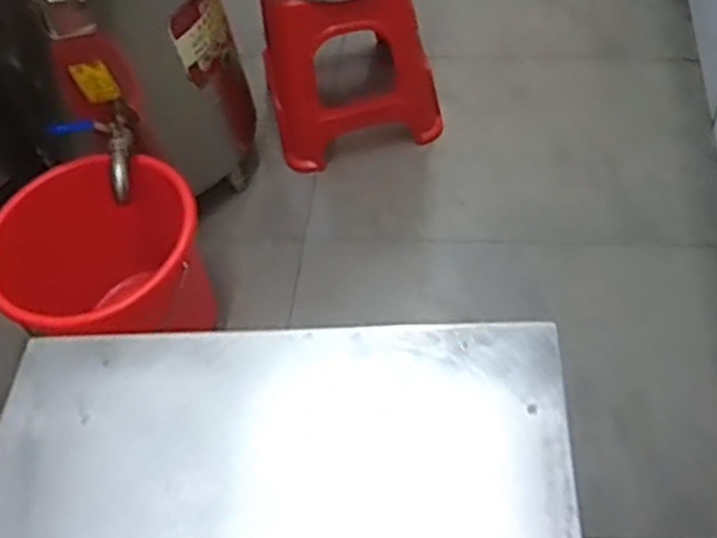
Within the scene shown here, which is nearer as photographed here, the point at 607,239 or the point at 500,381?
the point at 500,381

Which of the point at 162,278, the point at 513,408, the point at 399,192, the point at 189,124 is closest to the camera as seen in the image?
the point at 513,408

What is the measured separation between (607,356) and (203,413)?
990 mm

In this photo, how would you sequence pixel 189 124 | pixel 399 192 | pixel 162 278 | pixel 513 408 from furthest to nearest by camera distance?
pixel 399 192 > pixel 189 124 > pixel 162 278 > pixel 513 408

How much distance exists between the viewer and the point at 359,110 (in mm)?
1748

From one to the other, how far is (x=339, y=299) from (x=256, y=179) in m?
0.390

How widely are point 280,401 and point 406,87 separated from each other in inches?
44.97

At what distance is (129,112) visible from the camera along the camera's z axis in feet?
4.727

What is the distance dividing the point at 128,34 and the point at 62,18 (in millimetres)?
115

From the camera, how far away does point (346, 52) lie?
1935 millimetres

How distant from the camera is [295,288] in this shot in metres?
1.644

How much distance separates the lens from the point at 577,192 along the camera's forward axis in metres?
1.689

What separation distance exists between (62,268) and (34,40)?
396mm

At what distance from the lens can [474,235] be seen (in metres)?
1.675

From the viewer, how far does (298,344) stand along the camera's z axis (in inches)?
29.66

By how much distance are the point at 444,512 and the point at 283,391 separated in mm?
176

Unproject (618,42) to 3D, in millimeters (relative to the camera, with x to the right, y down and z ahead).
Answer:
(679, -586, 1884)

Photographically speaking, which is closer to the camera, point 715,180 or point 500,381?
point 500,381

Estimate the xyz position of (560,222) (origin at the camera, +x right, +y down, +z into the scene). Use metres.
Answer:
(0.449, -0.103, 1.668)

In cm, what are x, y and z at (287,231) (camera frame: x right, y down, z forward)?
(-14.8, -9.1, 173.7)

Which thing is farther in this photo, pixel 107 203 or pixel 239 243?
pixel 239 243

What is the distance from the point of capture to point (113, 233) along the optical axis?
57.04 inches

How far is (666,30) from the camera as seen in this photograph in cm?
183.1
